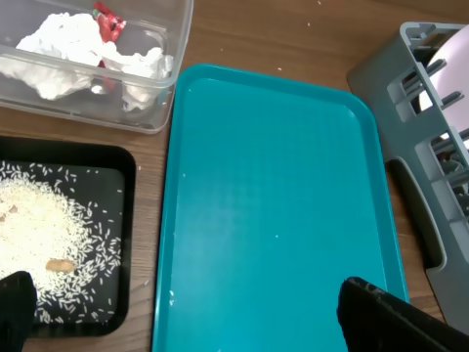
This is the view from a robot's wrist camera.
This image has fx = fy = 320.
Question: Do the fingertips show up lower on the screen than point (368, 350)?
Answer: No.

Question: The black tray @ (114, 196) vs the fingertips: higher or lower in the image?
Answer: Higher.

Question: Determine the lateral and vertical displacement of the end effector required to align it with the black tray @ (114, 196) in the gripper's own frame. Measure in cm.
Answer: Left: 8.3 centimetres / down: 10.5 centimetres.

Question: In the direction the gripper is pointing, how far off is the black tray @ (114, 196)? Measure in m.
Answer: 0.242 metres.

